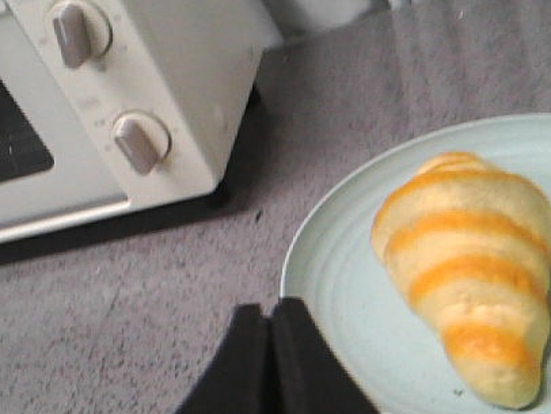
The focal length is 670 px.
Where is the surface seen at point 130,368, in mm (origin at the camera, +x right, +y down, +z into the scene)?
(-76, 85, 359)

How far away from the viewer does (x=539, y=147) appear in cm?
36.2

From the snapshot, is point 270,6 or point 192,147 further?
point 270,6

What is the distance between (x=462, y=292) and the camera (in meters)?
0.27

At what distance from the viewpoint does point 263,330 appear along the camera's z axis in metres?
0.10

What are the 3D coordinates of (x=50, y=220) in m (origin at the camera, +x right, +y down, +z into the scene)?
(-0.152, 0.009, 0.452)

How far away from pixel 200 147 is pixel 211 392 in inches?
12.77

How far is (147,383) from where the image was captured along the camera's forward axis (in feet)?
1.14

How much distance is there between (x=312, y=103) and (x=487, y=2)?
7.09 inches

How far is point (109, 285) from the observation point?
16.77 inches

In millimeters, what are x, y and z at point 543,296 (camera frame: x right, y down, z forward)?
(108, 36, 274)

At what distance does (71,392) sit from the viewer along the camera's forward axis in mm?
360

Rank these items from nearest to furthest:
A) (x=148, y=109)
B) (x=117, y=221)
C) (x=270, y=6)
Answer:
1. (x=148, y=109)
2. (x=117, y=221)
3. (x=270, y=6)

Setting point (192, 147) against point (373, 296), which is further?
point (192, 147)

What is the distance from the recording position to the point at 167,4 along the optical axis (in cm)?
39.5

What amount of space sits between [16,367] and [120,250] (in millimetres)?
98

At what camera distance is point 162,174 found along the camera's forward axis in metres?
0.41

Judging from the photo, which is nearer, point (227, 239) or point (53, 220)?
point (227, 239)

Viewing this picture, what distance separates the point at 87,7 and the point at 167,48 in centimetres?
5.1

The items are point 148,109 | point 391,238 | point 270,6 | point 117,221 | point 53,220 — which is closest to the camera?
point 391,238

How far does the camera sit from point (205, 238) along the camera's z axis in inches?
16.95

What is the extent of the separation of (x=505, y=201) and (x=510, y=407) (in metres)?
0.09

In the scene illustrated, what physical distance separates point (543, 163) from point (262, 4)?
1.216ft
